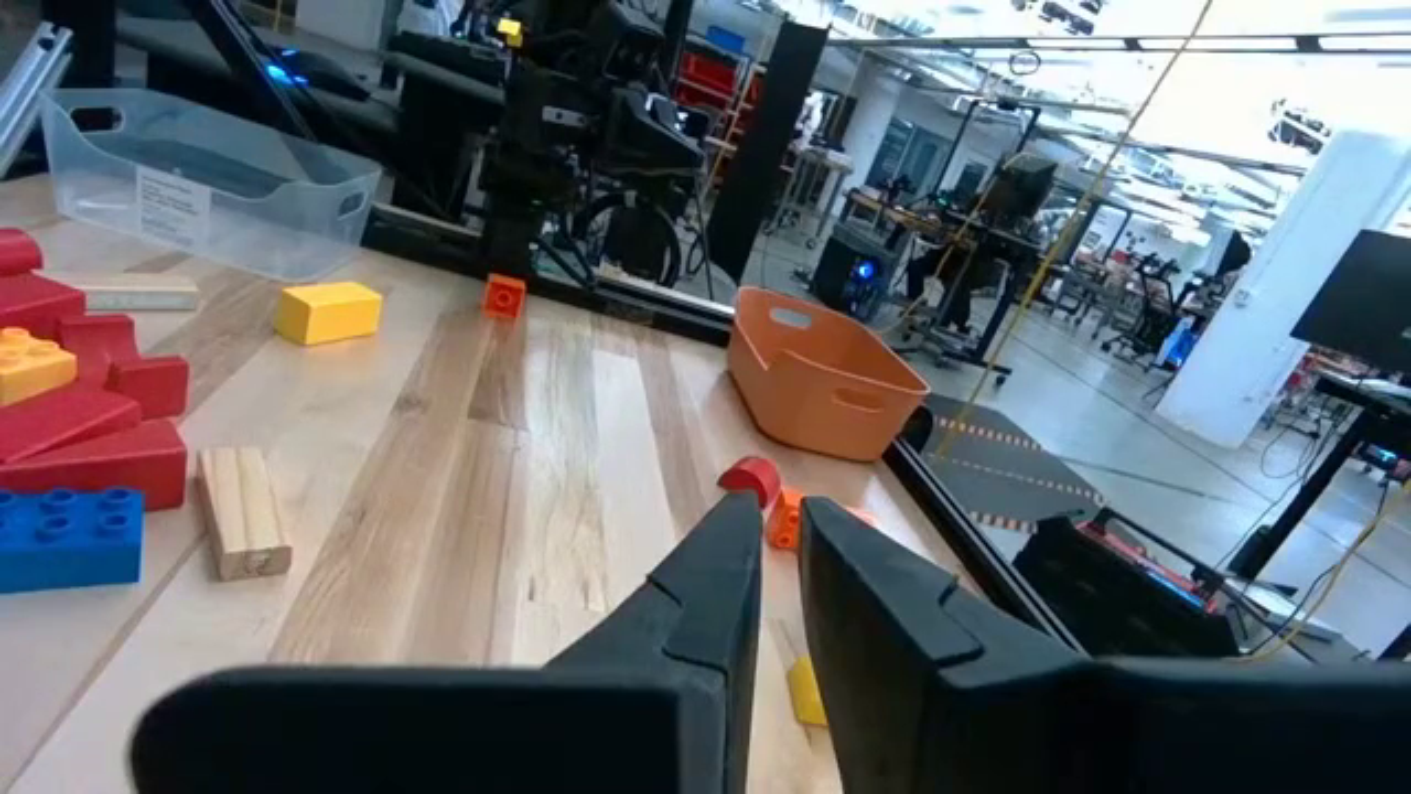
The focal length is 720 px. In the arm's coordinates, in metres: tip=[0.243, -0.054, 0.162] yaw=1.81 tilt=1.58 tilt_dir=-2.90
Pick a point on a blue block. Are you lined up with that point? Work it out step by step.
Blue block: pixel (71, 532)
Where the gripper would land, going straight down: below the image
Error right in the image ~ -0.201 m
Error up in the image ~ 0.124 m
Image right, in the arm's axes = (cos(yaw), sin(yaw)) = (cos(1.81), sin(1.81)) = (-0.237, 0.972)
Image up, in the arm's axes = (-sin(yaw), cos(yaw)) = (-0.972, -0.237)
Move = error right * image right + error up * image up = -0.201 * (-0.237, 0.972) + 0.124 * (-0.972, -0.237) = (-0.073, -0.225) m
Goal = tip + move = (0.243, -0.054) + (-0.073, -0.225) = (0.170, -0.279) m
Distance to move = sqrt((-0.073)**2 + (-0.225)**2) = 0.237 m
Lined up (within 0.02 m)? 0.237 >= 0.02, so no
